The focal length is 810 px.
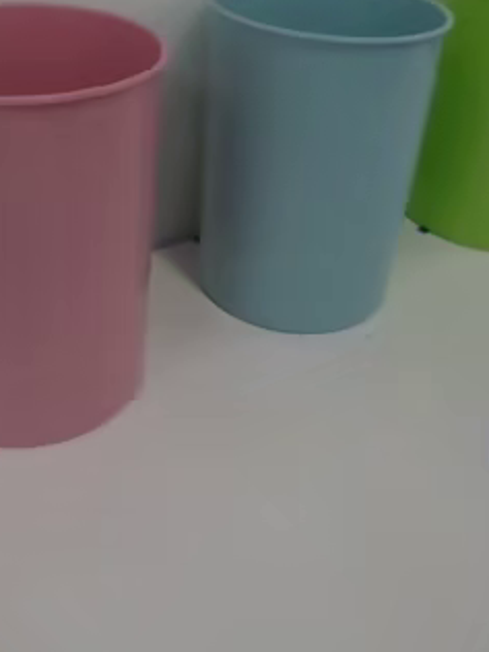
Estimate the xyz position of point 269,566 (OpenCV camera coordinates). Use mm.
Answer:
(12, 121, 439)

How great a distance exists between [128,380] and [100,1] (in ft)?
0.84

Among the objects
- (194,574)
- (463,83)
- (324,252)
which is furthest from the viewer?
(463,83)

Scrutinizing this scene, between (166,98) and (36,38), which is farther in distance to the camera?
(166,98)

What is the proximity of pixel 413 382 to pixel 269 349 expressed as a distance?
0.330 feet

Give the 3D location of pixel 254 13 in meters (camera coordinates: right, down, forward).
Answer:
(0.008, -0.233, 0.580)

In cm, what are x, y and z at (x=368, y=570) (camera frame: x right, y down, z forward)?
(6.3, 12.3, 44.2)

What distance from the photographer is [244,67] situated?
496 millimetres

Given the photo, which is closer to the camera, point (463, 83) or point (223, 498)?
point (223, 498)

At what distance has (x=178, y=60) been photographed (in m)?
0.59

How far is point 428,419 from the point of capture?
0.54 meters

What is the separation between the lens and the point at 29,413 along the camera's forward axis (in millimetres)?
473

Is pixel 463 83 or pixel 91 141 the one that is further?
pixel 463 83

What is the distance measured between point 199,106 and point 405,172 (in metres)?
0.17

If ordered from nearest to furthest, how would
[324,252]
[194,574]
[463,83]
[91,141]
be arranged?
[91,141]
[194,574]
[324,252]
[463,83]

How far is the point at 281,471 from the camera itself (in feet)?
1.62

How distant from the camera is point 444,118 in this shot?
0.68 m

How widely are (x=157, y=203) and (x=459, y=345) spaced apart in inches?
10.09

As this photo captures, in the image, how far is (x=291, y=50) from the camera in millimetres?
470

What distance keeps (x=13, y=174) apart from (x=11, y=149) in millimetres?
13

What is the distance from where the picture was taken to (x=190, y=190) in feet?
2.18

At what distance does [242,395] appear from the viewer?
54.5 centimetres

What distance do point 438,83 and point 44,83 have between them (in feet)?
1.12
